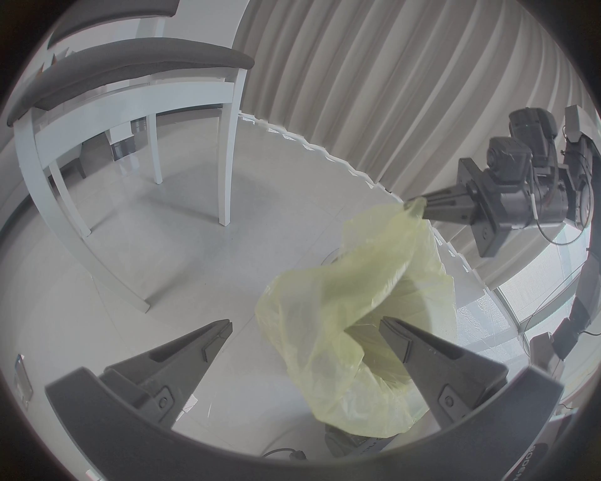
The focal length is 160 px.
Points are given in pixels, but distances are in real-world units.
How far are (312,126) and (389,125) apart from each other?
0.60 m

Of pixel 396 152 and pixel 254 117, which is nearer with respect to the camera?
pixel 396 152

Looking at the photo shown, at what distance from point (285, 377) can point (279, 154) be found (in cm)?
110.8

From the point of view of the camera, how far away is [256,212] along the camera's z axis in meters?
0.58

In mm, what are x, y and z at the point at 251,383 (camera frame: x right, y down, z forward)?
(-102, 298, 264)

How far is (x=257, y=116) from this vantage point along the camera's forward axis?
1.32 meters

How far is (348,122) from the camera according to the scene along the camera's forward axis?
3.300 ft

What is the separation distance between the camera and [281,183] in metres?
0.75

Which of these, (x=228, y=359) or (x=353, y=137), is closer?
(x=228, y=359)

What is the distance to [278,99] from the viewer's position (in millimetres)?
1124

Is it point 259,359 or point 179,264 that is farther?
point 179,264

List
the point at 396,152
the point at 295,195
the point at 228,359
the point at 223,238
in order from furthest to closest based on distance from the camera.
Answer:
the point at 396,152
the point at 295,195
the point at 223,238
the point at 228,359

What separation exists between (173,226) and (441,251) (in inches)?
62.83

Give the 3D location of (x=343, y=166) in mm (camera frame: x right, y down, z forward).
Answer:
(360, -614, 1231)

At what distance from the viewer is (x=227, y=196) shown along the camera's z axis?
1.368ft

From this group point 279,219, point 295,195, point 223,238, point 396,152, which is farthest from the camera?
point 396,152

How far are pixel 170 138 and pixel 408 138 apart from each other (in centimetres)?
159.4

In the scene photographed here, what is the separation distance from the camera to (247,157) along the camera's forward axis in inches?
32.26

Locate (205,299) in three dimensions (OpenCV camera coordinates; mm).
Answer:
(-226, 139, 343)

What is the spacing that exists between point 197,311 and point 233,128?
414mm

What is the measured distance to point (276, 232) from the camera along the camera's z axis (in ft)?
1.80

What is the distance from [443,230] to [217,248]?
1.56 m

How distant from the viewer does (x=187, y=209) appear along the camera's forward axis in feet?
1.57
